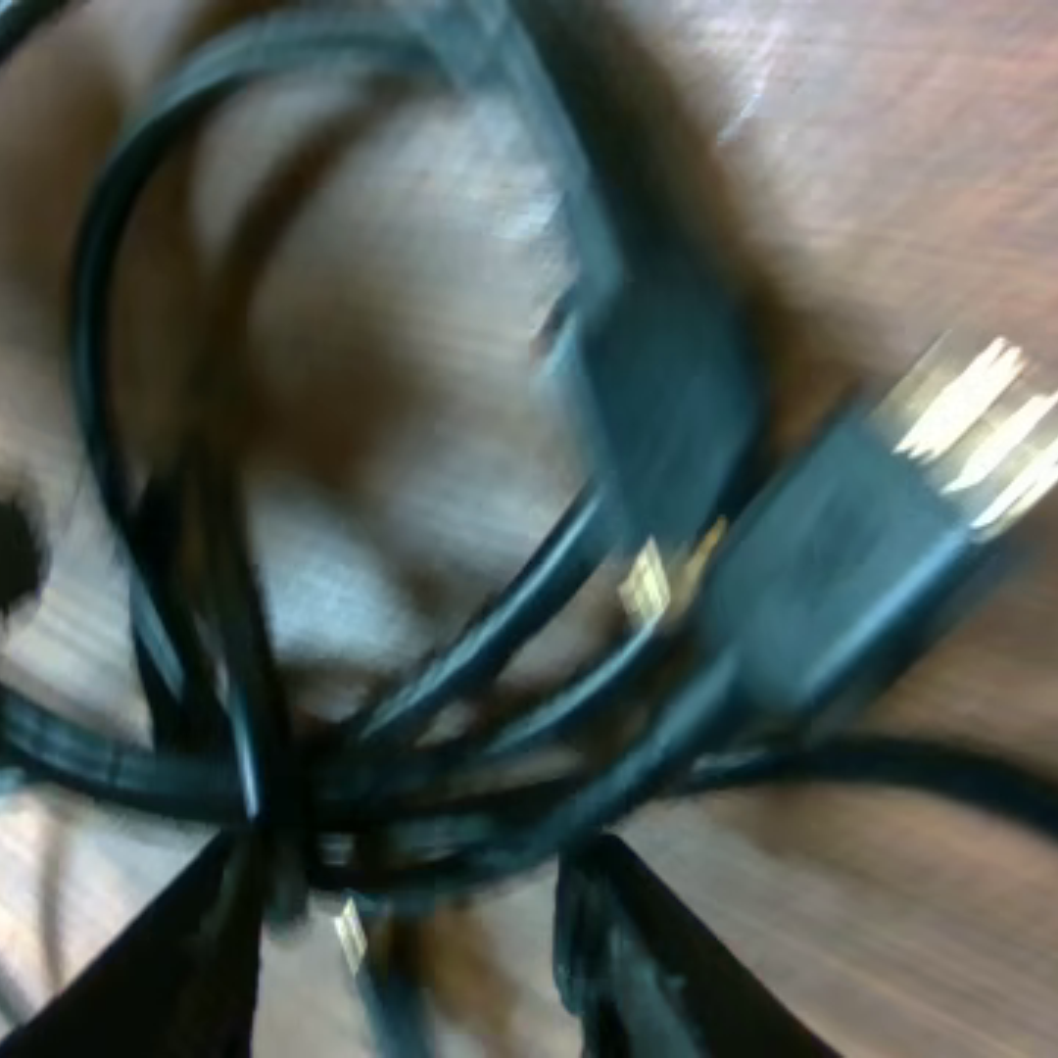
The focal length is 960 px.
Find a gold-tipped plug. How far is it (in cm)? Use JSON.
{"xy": [994, 427], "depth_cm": 7.8}
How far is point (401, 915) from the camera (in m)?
0.133
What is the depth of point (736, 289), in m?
0.087
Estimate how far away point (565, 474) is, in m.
0.102
